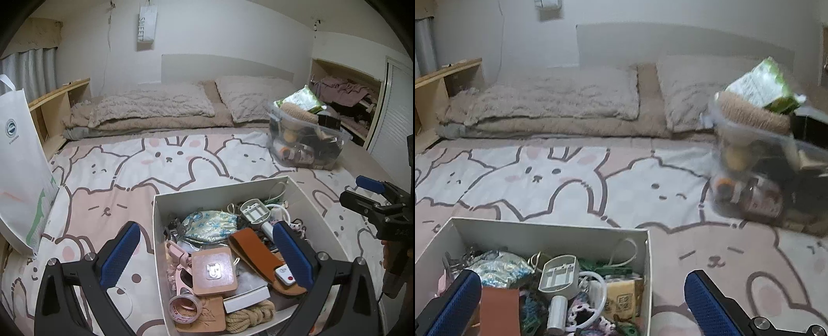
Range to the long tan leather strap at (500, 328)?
It's 18.2cm away.
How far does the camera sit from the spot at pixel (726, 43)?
Maybe 100.5cm.
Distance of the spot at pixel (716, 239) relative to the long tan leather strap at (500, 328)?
roughly 38.8cm
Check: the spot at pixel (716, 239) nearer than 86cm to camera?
Yes
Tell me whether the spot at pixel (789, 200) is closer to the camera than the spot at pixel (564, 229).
No
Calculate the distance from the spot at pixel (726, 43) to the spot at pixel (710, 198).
Just about 90.3cm.
